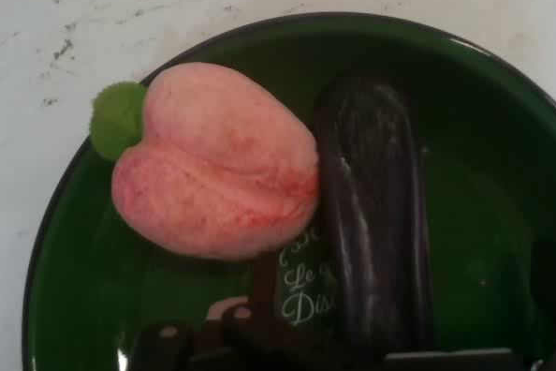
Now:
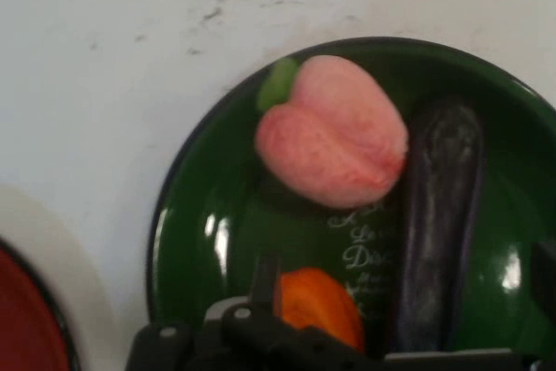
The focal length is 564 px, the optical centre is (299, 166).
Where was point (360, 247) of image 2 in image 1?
[301, 295]
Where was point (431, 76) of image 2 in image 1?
[332, 55]
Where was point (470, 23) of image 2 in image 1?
out of view
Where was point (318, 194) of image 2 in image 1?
[210, 251]
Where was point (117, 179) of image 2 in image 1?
out of view
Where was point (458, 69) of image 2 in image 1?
[361, 38]
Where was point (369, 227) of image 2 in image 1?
[305, 265]
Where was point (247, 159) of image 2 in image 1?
hidden
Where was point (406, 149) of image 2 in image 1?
[316, 158]
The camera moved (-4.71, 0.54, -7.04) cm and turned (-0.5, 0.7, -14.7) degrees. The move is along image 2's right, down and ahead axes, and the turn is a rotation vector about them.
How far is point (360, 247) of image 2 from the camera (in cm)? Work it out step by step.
In image 1: (301, 295)
Lens distortion: small
Without the rotation = (301, 295) rotated by (0.5, -0.7, 14.7) degrees = (262, 285)
Shift in x = 262 - 360 = -98 px
Pixels from centre = 262 - 299 = -37 px
Depth = (focal length * move right - pixels from centre * move ahead) / shift = (564 * (-4.71) - (-37) * (-7.04)) / (-98) = (-2656.44 - 260.48) / (-98) = -2916.92 / (-98) = 29.8 cm
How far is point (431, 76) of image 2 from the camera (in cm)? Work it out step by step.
In image 1: (332, 55)
Lens distortion: small
Without the rotation = (332, 55) rotated by (0.5, -0.7, 14.7) degrees = (353, 61)
Shift in x = 353 - 431 = -78 px
Pixels from centre = 353 - 299 = 54 px
Depth = (focal length * move right - pixels from centre * move ahead) / shift = (564 * (-4.71) - 54 * (-7.04)) / (-78) = (-2656.44 - (-380.16)) / (-78) = -2276.28 / (-78) = 29.2 cm
